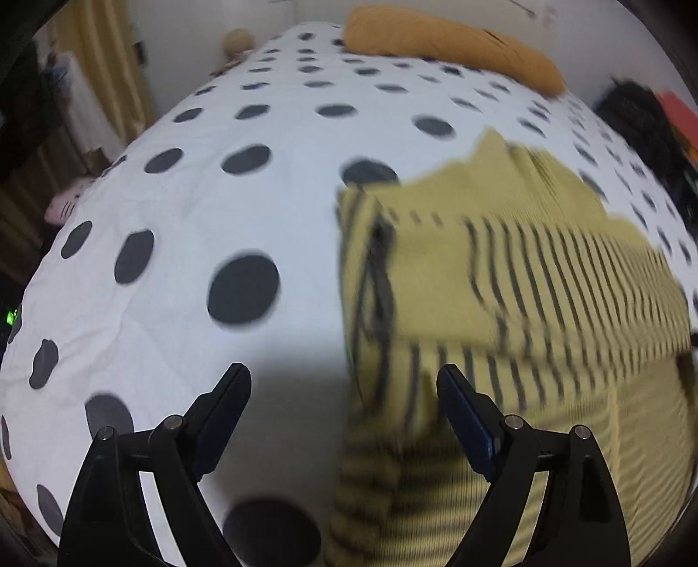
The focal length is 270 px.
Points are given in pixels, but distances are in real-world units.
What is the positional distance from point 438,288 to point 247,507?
0.601 ft

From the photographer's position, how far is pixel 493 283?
16.9cm

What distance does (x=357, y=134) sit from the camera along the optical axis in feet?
0.949

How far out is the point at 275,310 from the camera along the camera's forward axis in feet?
0.584

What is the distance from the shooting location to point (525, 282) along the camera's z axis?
0.556ft

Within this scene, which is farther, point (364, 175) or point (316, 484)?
point (364, 175)

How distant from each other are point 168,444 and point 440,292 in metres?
0.162

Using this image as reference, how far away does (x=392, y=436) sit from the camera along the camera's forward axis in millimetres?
125

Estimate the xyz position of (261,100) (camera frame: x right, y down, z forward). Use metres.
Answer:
(-0.148, -0.346, 0.377)

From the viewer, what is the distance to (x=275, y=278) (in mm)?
190

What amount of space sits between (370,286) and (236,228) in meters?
0.131

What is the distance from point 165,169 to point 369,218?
29.3 cm

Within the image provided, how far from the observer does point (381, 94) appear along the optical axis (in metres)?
0.369

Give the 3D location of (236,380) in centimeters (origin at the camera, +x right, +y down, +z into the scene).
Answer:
(-4.1, 3.4, 9.4)

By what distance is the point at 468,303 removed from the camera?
16.1 cm

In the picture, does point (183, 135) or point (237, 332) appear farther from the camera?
point (183, 135)

